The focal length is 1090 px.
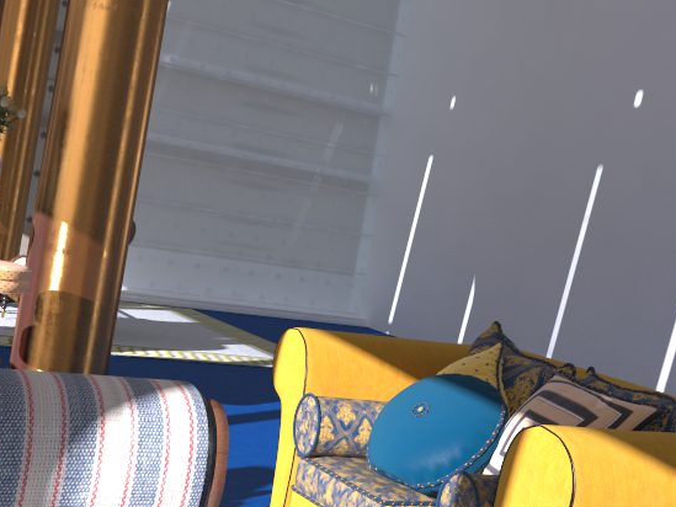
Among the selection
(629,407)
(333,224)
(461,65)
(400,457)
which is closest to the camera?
(629,407)

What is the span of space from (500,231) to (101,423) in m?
10.0

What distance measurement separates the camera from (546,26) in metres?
11.0

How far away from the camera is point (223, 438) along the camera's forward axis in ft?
4.78

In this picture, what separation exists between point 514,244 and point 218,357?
3.62 meters

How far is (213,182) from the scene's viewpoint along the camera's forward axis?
12609mm

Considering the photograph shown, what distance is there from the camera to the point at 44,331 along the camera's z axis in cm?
578

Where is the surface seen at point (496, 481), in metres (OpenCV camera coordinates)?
(0.42, 0.60, 2.85)

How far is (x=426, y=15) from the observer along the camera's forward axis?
43.1 ft

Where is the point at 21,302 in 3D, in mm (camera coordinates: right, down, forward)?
(-1630, 253, 5890)

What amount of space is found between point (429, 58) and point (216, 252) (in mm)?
3386

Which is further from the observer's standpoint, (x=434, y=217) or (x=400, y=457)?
(x=434, y=217)

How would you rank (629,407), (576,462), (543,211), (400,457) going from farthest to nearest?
(543,211) > (400,457) > (629,407) > (576,462)

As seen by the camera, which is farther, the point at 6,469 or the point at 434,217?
the point at 434,217

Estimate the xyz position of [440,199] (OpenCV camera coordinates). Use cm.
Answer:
(116, -61, 1232)

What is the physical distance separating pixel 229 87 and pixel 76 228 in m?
7.03

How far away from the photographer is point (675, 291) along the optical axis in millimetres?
8911

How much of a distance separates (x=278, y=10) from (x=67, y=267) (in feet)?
24.8

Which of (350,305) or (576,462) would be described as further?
(350,305)

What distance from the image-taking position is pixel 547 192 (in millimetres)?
10613

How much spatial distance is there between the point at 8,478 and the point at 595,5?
32.2 feet

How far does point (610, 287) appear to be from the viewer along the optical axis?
963cm

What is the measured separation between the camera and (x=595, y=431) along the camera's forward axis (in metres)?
2.65
